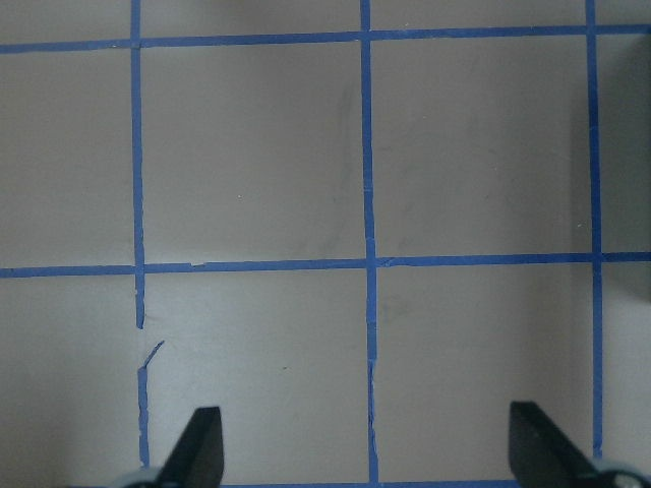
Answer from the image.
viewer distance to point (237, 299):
502 mm
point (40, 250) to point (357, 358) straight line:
359 mm
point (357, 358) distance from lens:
502 mm
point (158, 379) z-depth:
505 mm
